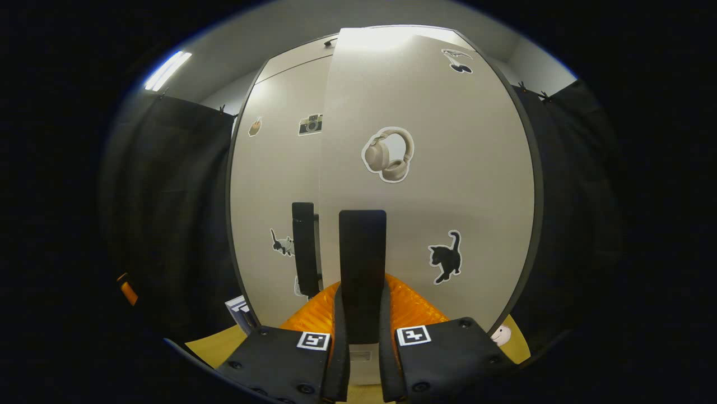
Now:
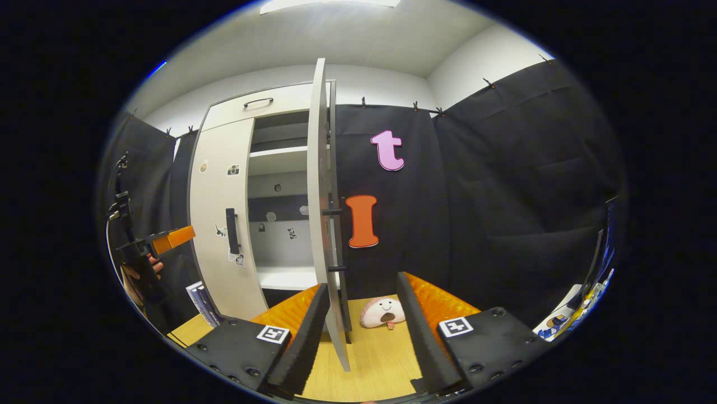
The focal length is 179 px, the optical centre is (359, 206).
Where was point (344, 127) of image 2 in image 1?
hidden
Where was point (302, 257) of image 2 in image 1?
hidden
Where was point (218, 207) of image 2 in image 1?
[279, 195]
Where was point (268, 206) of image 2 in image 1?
hidden
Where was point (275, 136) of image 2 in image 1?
hidden
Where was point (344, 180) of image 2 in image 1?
hidden
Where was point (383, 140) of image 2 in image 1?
hidden
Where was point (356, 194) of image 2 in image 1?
hidden
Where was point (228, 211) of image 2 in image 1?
[300, 204]
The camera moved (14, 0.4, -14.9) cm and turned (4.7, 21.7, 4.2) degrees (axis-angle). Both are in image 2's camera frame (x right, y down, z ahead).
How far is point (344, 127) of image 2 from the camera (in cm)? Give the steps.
Match in image 1: hidden, so can't triangulate
Depth ≈ 67.4 cm
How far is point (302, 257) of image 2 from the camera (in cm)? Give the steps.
Match in image 1: hidden, so can't triangulate
Depth ≈ 48.5 cm
